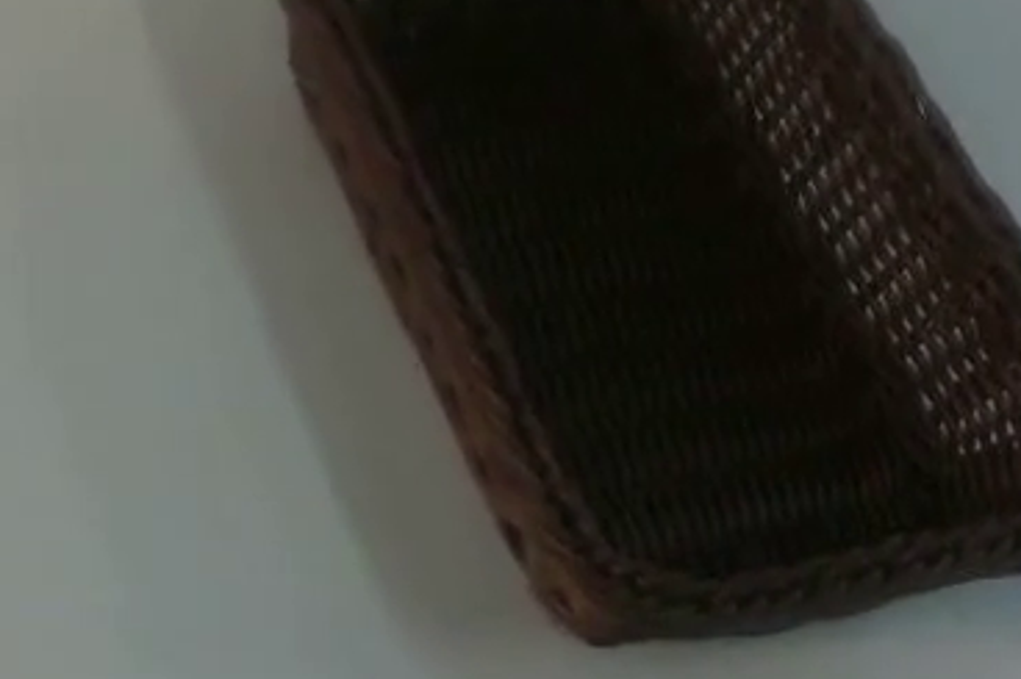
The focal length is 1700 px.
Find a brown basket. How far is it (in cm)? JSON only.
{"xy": [767, 375], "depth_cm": 54.0}
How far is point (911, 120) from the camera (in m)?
0.531
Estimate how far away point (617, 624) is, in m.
0.420
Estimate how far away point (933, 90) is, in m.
0.648
